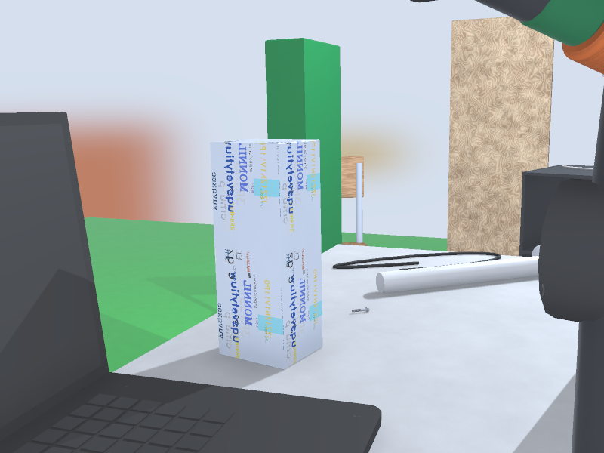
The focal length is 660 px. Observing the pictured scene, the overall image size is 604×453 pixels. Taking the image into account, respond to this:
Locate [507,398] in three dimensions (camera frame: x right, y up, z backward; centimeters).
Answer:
(15.7, -13.1, -50.3)

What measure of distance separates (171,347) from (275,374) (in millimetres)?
124

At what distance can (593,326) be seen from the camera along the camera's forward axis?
259mm

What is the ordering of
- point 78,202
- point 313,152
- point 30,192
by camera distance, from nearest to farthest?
1. point 30,192
2. point 78,202
3. point 313,152

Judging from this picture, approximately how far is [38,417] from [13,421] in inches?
0.84

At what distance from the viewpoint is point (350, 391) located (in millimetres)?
521

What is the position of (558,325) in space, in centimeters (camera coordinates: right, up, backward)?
(26.0, -10.0, -66.6)

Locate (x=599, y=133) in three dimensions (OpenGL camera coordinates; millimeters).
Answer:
(120, 38, -266)

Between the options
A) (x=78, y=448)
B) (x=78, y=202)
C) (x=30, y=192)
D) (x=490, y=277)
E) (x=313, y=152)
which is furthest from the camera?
(x=490, y=277)

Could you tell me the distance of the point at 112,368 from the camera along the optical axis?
9.082 ft

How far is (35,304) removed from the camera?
46.5 cm

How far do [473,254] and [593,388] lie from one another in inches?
28.96

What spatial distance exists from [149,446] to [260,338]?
0.174m

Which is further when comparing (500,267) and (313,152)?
(500,267)

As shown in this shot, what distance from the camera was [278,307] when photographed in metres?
0.557

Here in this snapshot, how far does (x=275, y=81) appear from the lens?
6.348 ft

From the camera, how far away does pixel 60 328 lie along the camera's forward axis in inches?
19.19

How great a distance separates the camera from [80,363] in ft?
1.662

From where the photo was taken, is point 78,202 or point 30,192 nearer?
point 30,192

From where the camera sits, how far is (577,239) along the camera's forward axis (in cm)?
24.8

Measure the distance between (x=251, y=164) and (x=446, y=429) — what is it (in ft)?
0.844

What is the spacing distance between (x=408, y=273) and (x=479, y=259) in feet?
0.687

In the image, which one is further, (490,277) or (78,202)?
(490,277)
